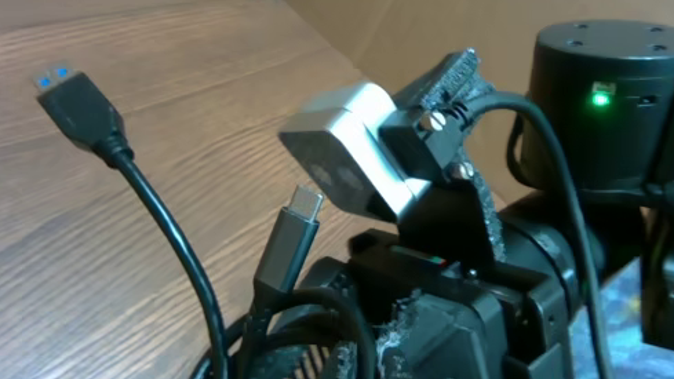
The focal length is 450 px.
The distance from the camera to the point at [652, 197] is 17 cm.
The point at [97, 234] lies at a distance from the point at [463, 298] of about 44 cm.
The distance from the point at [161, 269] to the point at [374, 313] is 36 cm.
